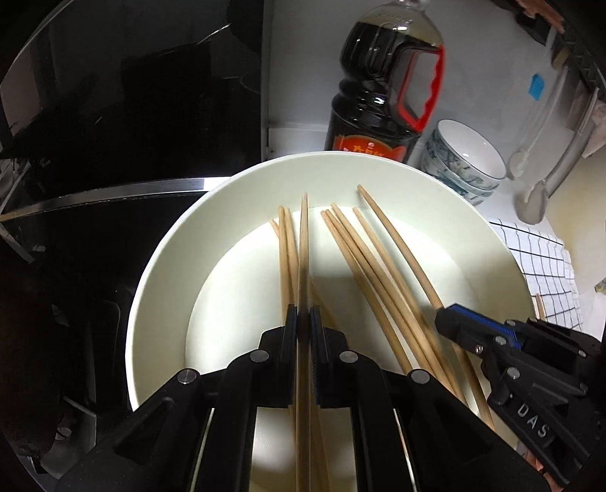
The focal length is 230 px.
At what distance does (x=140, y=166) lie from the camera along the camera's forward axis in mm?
219

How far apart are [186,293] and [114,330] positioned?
10.2cm

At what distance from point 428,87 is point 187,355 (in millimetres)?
396

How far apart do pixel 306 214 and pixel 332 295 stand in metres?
0.07

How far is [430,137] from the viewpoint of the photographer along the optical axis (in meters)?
0.25

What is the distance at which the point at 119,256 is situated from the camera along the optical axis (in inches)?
7.62

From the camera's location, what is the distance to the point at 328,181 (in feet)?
0.64

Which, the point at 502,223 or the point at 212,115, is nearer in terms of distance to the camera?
the point at 212,115

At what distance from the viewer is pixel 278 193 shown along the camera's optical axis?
0.18m

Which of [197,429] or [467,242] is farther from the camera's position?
[467,242]

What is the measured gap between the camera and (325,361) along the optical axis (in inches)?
3.00

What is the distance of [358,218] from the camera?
212 mm

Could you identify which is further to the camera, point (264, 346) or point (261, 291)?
point (261, 291)

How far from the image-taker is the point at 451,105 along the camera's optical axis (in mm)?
236

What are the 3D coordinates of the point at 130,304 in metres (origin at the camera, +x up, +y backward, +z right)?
(-0.048, -0.168, -0.161)

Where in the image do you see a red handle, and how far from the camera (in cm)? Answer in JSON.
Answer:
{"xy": [434, 94], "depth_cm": 14.8}

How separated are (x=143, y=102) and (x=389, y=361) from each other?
319 millimetres

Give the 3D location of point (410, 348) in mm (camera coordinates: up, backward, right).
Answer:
(-72, -152, 81)
